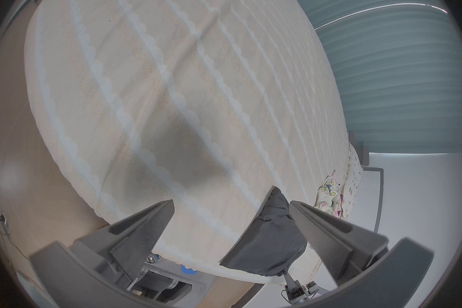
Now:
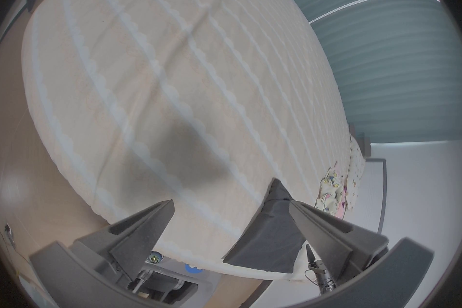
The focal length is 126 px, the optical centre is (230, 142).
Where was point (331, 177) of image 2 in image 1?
[329, 186]
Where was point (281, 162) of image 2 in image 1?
[281, 171]
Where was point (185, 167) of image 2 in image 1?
[190, 174]
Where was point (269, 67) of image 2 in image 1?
[275, 76]
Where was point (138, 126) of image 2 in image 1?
[144, 132]
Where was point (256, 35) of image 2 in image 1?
[264, 42]
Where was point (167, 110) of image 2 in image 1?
[174, 117]
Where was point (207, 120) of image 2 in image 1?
[213, 129]
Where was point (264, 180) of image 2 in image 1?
[264, 188]
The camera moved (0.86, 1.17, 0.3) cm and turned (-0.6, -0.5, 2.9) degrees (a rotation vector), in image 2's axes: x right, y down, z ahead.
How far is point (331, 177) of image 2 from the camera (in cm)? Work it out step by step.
Same point in image 1: (329, 186)
Lens distortion: too large to triangulate
Estimated depth ≈ 46.0 cm
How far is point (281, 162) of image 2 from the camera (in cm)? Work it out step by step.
Same point in image 1: (281, 171)
Lens distortion: small
Corrected for the turn = (281, 171) rotated by (0.6, 0.5, -2.9) degrees = (284, 167)
Shift in y = 167 − 162 = 5 px, too small to triangulate
Estimated depth ≈ 27.6 cm
